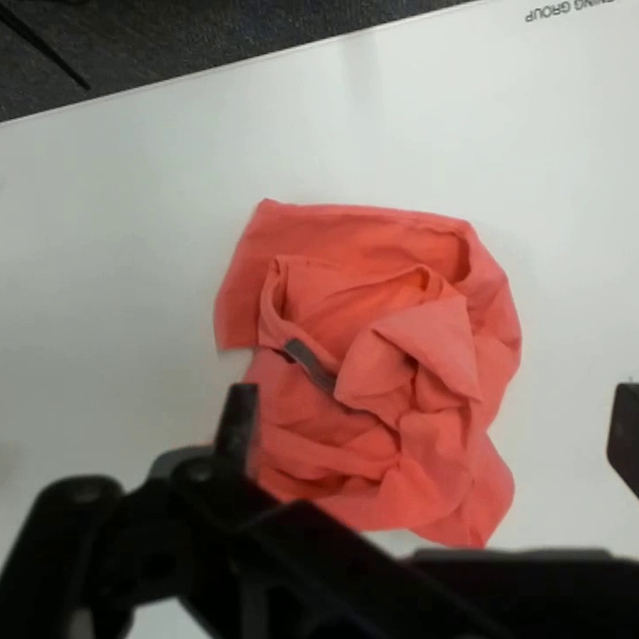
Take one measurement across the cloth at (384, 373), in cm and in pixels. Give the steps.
Physical span ≈ 17.5 cm
Edge pixels: (250, 364), (507, 383)
Span in pixels = √((507 - 250)² + (383 - 364)²) = 258 px
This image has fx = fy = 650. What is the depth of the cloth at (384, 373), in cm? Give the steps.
Distance = focal length × physical span / span in pixels = 650 × 17.5 / 258 = 44.1 cm
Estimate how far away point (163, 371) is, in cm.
48.0
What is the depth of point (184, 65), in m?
1.117
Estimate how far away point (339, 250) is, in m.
0.451
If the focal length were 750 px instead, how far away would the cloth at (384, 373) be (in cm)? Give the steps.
Distance = focal length × physical span / span in pixels = 750 × 17.5 / 258 = 50.9 cm
